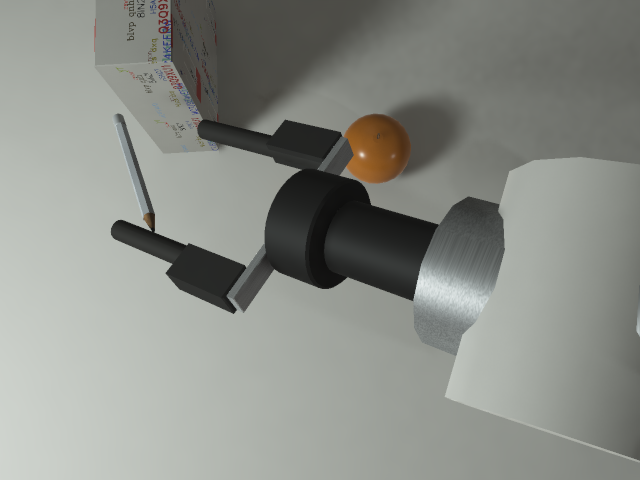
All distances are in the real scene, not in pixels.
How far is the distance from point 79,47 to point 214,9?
0.157 m

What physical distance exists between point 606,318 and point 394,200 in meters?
0.441

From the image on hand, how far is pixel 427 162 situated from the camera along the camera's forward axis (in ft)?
2.284

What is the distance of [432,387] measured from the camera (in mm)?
651

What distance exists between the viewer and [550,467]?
634 millimetres

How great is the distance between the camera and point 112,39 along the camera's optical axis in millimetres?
504

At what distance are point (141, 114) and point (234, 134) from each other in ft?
0.580

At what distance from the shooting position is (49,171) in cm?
70.3

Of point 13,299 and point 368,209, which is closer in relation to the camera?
point 368,209

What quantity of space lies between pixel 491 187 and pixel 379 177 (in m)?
0.129

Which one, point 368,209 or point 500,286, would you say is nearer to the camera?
point 500,286

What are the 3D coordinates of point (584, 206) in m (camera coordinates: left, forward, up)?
(-0.110, 0.272, 0.014)

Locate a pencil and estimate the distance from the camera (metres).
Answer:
(134, 171), 0.472 metres

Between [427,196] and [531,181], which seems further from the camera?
[427,196]

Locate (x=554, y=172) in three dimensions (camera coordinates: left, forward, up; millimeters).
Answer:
(-103, 286, 30)

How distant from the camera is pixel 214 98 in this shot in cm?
69.1

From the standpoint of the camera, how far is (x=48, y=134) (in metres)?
0.711

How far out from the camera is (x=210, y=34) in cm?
68.9
